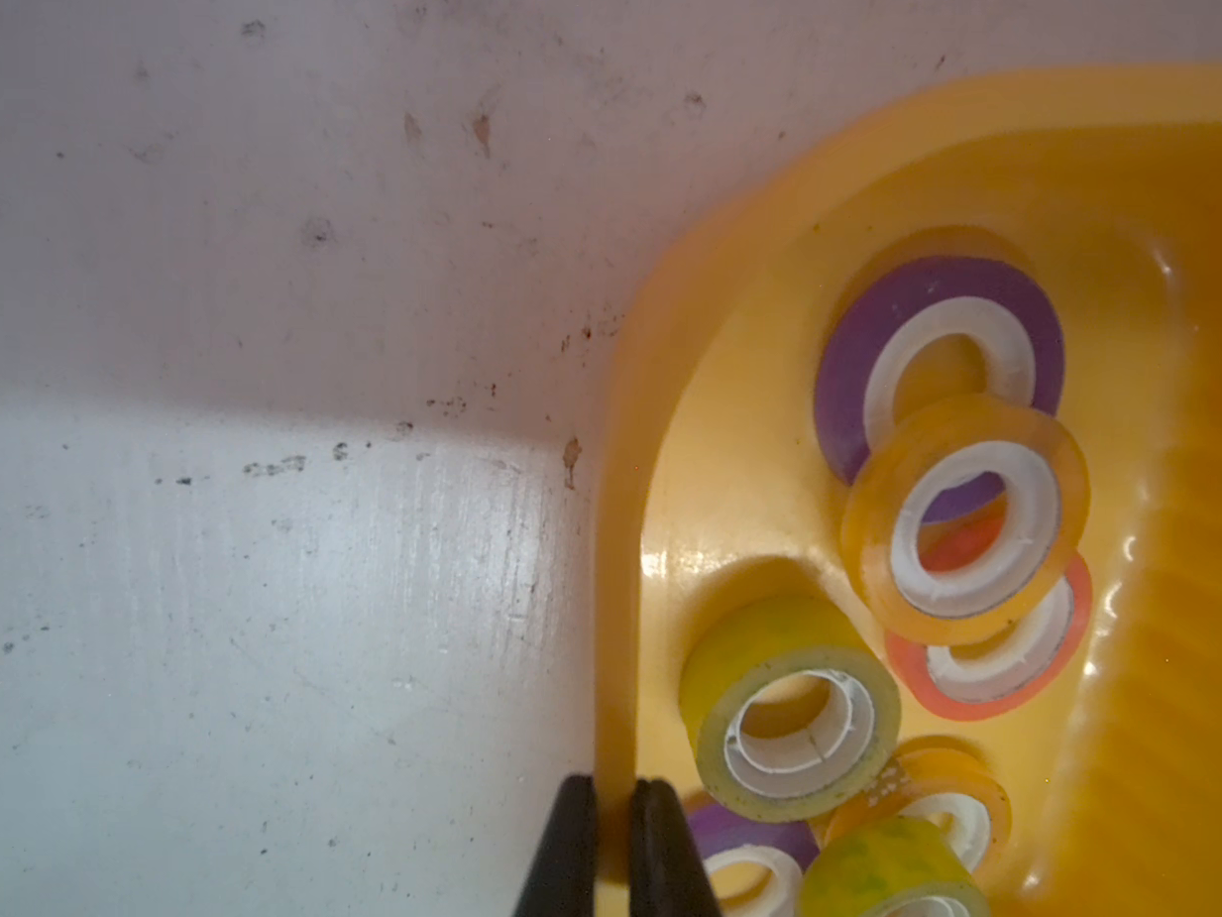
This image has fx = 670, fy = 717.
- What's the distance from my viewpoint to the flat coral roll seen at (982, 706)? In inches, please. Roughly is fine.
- Roughly 7 in
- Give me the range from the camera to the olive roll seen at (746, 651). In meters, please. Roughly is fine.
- Roughly 0.15 m
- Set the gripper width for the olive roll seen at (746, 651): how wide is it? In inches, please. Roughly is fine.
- Roughly 2 in
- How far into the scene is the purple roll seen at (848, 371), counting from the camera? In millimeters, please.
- Roughly 142 mm
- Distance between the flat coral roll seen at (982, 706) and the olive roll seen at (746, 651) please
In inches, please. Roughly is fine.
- Roughly 3 in
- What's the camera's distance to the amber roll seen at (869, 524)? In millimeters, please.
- Roughly 146 mm
